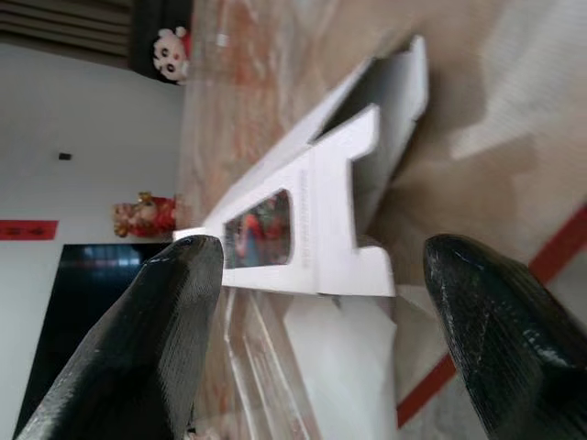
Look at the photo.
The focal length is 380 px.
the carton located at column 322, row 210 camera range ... 133 mm
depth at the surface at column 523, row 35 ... 99 mm
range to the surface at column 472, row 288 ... 75 mm
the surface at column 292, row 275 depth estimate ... 161 mm
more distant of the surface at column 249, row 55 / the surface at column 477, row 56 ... the surface at column 249, row 55
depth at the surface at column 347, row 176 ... 122 mm
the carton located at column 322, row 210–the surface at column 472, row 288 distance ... 66 mm
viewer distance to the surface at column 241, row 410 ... 350 mm
